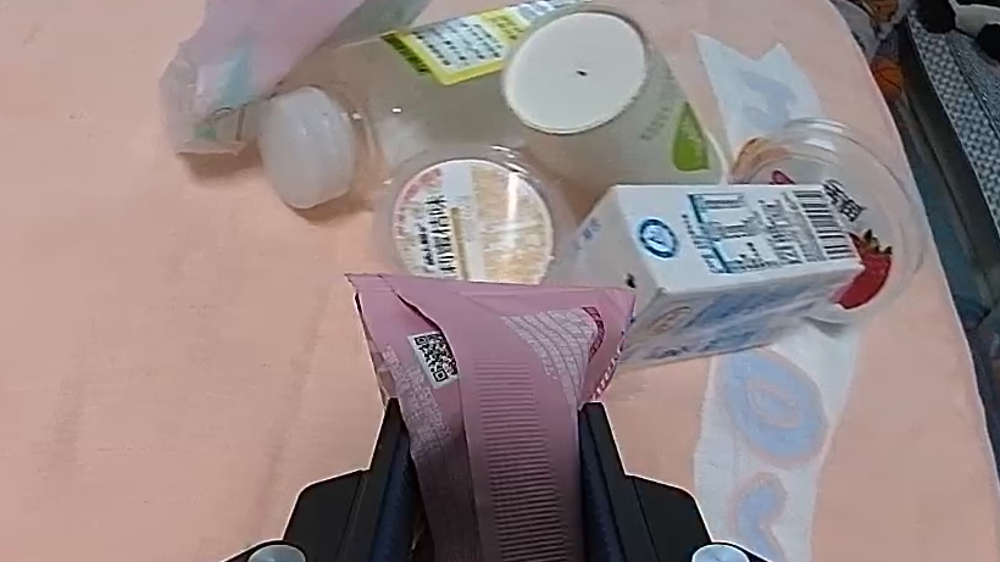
> Could a parallel gripper set to 1 inch close around the paper cup near (601, 107)? Return a boolean.
False
> Can you tell how far the paper cup near (601, 107) is from the camera? Round it.
~9 inches.
